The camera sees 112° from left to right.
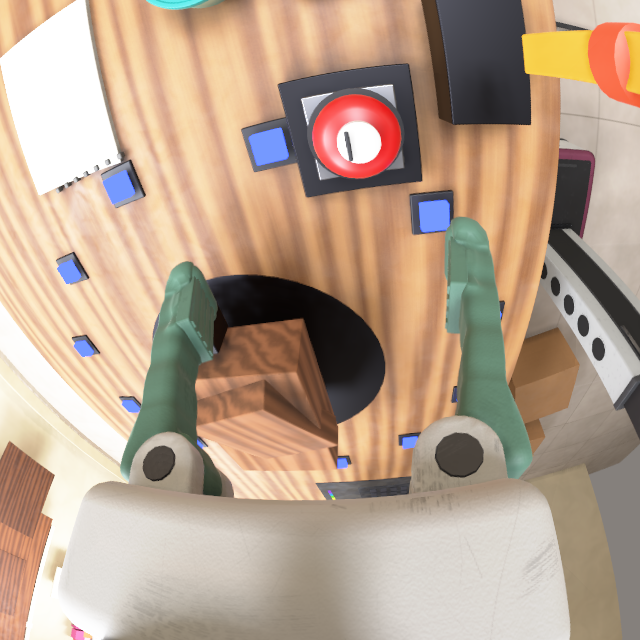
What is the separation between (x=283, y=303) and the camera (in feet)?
1.562

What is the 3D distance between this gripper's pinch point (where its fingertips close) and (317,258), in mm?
296

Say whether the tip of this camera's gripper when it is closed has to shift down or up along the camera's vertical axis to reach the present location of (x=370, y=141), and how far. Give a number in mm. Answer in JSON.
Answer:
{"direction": "up", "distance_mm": 120}

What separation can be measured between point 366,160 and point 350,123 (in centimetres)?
3.4

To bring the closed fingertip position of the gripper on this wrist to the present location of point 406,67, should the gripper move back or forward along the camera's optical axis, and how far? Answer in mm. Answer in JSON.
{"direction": "forward", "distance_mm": 106}

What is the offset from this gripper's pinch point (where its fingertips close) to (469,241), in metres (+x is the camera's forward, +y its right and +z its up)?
(-0.029, 0.052, 0.005)

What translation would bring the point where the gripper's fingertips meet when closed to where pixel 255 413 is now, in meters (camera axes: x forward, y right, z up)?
(0.213, -0.072, -0.126)

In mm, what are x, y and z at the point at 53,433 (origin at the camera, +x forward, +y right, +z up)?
(2497, -2817, -1200)

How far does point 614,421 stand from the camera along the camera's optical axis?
227.5cm

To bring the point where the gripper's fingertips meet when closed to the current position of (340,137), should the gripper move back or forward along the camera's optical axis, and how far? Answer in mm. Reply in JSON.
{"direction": "forward", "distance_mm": 101}

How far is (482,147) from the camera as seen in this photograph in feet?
1.010

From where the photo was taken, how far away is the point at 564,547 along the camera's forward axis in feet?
7.646

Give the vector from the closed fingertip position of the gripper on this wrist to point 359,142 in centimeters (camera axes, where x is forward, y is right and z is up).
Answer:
(9.9, 3.1, 11.9)

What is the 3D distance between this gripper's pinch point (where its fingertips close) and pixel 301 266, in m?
0.305

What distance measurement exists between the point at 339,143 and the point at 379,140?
0.033 metres

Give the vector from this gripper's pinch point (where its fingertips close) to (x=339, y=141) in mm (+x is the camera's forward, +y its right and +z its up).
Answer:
(103, 15, 121)

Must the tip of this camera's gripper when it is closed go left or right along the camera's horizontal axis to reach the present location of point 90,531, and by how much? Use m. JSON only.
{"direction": "left", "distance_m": 0.042}

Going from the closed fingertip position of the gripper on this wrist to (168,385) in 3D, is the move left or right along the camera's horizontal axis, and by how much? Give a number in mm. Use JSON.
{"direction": "left", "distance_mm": 44}

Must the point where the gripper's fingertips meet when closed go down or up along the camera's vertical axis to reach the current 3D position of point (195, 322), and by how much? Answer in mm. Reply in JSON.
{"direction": "down", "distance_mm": 24}

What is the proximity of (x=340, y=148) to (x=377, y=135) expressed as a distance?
3.2 centimetres
